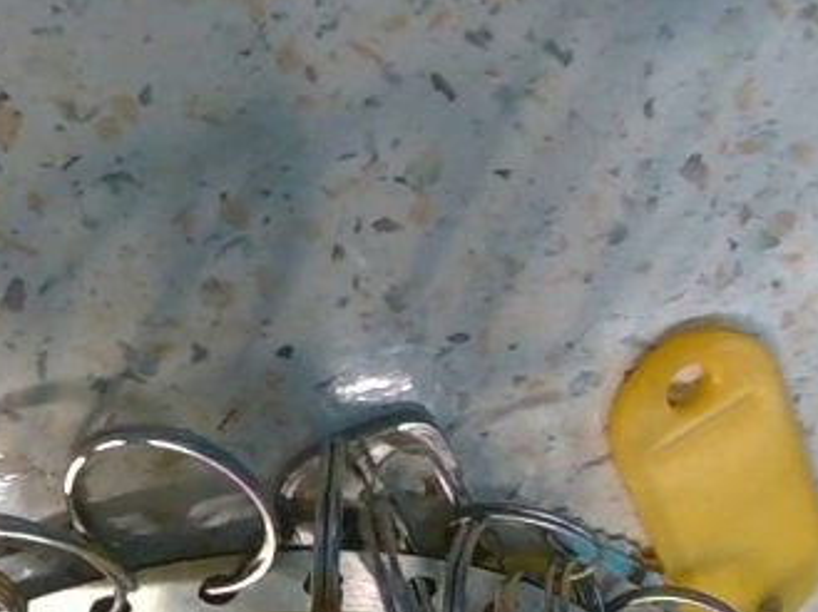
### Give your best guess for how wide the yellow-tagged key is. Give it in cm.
About 2.2 cm.

